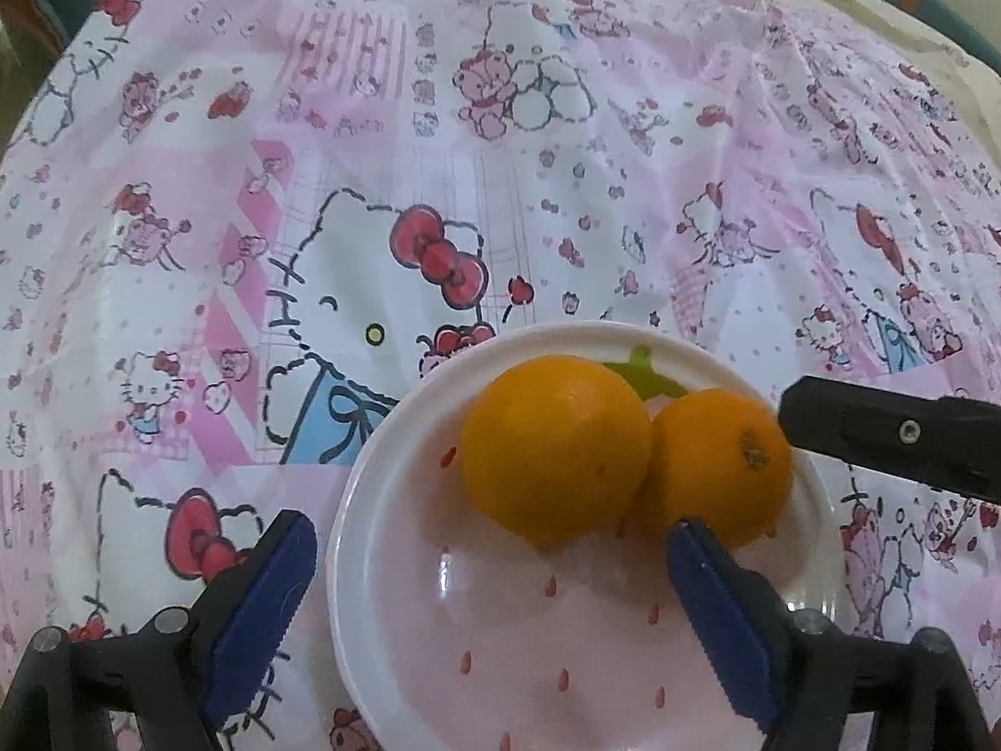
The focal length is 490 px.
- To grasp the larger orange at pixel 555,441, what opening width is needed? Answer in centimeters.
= 5.9
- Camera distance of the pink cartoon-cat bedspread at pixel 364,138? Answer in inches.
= 9.3
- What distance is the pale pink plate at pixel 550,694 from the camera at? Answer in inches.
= 6.0
